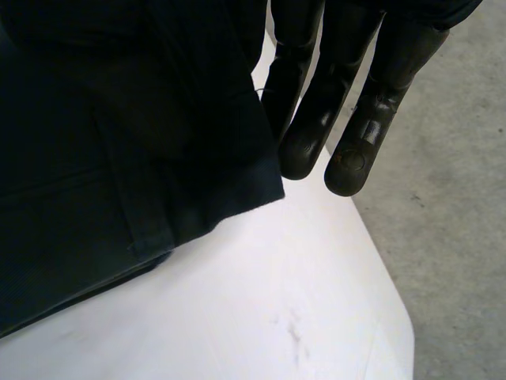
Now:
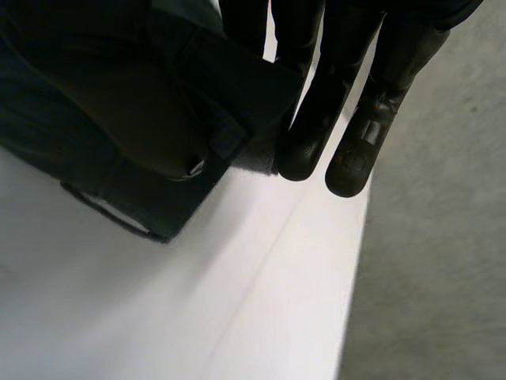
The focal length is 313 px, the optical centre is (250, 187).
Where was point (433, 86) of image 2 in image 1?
[499, 257]
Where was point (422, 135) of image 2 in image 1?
[482, 306]
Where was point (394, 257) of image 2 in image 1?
out of view
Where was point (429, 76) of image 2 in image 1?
[495, 245]
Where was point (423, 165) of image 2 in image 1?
[480, 339]
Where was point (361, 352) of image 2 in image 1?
out of view
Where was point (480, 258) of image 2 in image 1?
out of view
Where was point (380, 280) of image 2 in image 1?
out of view
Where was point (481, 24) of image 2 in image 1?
out of view
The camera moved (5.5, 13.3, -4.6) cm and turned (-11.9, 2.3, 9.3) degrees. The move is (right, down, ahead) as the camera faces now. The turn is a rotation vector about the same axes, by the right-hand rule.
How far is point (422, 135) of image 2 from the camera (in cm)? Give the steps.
Match in image 1: (482, 306)
Lens distortion: small
Without the rotation = (482, 306) rotated by (11.9, -2.3, -9.3) degrees = (464, 200)
Disparity in y = 200 - 135 = 65 px
Pixels from centre = 200 - 187 = 13 px
Depth = (focal length · move down - pixels from centre · move ahead) / disparity = (313 · 13.3 - 13 · (-4.6)) / 65 = (4162.9 - (-59.8)) / 65 = 4222.7 / 65 = 65.0 cm
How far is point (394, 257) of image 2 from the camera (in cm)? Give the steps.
Match in image 1: out of view, so can't triangulate
Depth by eye ≈ 79.5 cm
